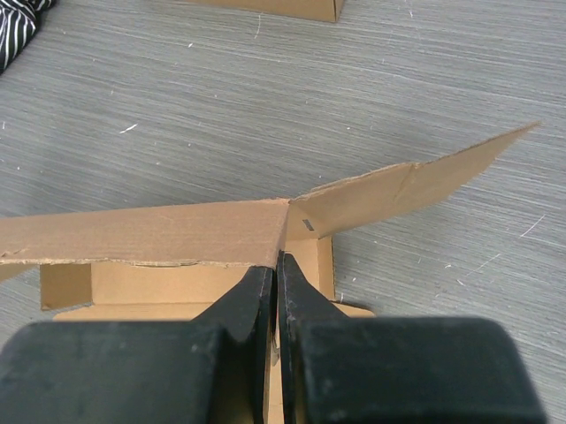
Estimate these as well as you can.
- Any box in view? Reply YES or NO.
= YES
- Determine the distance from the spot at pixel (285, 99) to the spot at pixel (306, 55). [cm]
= 5.4
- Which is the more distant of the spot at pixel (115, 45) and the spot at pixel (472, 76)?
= spot at pixel (115, 45)
